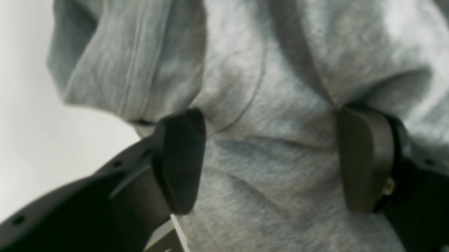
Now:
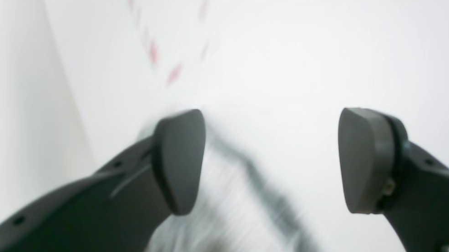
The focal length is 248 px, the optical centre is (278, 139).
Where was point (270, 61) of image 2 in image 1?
out of view
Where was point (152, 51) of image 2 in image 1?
out of view
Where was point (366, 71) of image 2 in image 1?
out of view
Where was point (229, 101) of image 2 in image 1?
out of view
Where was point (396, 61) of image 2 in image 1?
out of view
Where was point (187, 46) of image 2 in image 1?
out of view
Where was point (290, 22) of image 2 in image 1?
out of view
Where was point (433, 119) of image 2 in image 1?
out of view
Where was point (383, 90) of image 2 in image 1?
out of view
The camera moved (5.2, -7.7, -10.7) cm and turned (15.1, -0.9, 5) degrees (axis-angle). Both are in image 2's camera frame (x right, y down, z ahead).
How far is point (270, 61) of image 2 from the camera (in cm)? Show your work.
In image 1: out of view, so can't triangulate
Depth ≈ 21.5 cm
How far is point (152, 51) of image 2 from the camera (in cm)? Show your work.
In image 1: out of view, so can't triangulate
Depth ≈ 26.6 cm
